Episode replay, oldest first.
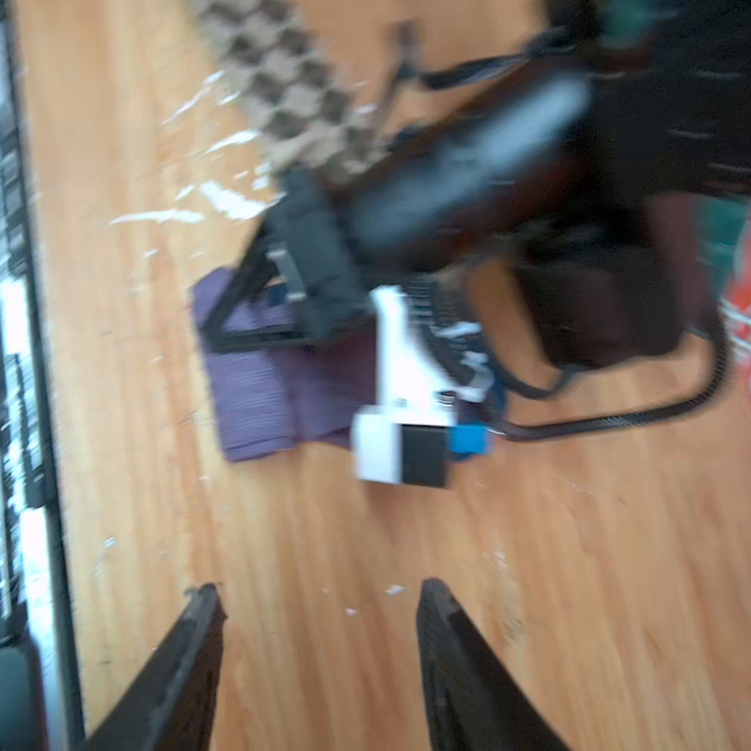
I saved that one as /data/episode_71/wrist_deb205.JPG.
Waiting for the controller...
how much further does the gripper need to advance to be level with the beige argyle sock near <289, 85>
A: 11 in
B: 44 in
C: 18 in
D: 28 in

A: 11 in

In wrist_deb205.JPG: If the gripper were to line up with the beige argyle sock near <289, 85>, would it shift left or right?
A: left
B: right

A: left

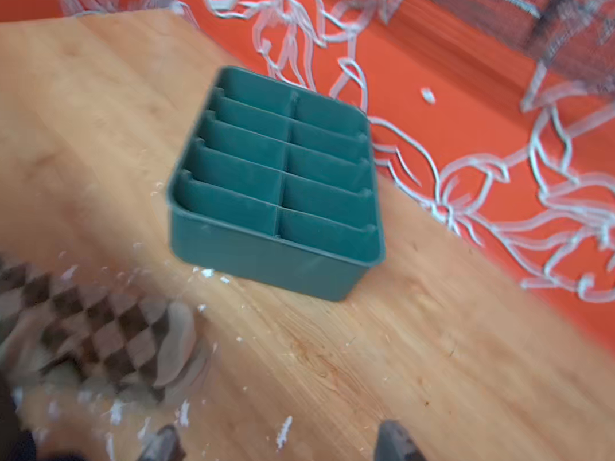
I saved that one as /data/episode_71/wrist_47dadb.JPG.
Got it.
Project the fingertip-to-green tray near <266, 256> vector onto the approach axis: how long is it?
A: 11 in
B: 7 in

A: 11 in

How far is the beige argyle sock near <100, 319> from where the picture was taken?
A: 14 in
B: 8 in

A: 14 in

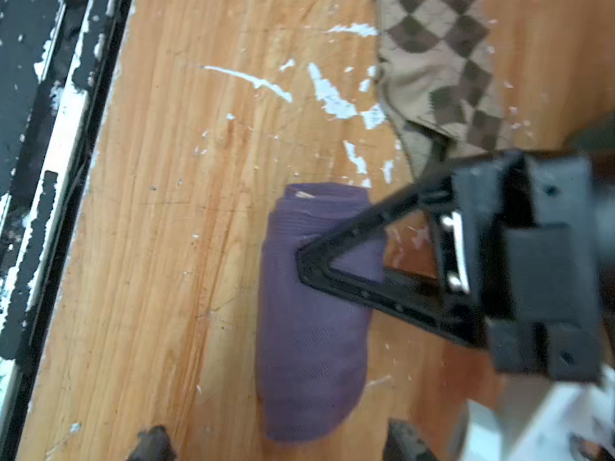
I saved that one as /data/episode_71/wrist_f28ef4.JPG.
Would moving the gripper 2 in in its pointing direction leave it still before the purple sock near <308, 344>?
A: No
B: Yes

B: Yes

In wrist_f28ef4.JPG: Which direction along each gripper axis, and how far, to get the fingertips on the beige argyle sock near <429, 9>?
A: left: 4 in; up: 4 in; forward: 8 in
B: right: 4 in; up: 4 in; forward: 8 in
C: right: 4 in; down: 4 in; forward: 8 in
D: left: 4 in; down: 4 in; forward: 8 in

B: right: 4 in; up: 4 in; forward: 8 in

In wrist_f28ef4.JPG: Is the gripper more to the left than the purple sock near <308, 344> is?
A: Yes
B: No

A: Yes

